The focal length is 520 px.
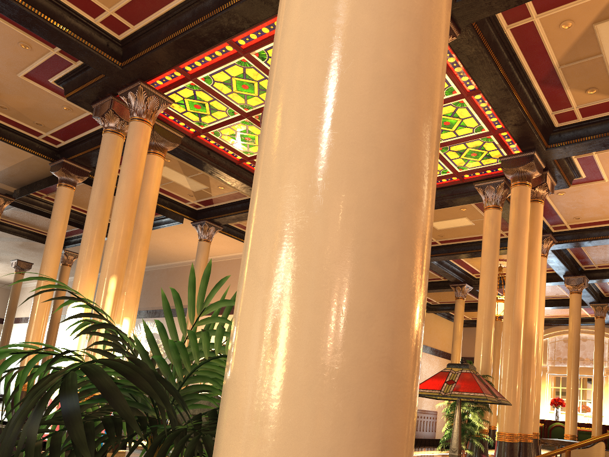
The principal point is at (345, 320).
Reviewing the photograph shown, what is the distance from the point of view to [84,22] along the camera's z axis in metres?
7.45

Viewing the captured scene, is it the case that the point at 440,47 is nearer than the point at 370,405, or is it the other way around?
the point at 370,405

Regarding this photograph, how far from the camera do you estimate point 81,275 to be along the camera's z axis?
8486 millimetres

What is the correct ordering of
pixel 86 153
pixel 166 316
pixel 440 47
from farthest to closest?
pixel 86 153 → pixel 166 316 → pixel 440 47

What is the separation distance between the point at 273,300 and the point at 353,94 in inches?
14.2

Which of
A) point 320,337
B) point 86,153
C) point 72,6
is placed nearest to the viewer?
point 320,337

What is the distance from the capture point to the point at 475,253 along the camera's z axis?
49.9 ft

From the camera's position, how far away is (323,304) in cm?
79

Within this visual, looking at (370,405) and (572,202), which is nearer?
(370,405)

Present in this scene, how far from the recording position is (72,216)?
52.0ft

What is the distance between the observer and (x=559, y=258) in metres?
15.1

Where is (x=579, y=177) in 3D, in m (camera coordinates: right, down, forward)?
(4.76, -2.94, 10.60)

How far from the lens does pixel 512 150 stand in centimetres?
984

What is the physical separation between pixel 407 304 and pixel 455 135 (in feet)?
31.2

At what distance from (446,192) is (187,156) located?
5.69m

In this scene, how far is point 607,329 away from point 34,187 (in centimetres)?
2286

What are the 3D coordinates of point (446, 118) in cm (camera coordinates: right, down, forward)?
(172, -352, 901)

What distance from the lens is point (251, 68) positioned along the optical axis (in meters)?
8.15

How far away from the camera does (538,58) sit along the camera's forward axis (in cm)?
735

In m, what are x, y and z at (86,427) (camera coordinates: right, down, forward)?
(-0.56, 0.23, 1.12)

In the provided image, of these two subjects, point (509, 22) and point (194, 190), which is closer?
point (509, 22)

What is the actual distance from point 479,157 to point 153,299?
1606 cm

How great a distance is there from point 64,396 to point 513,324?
8741 millimetres
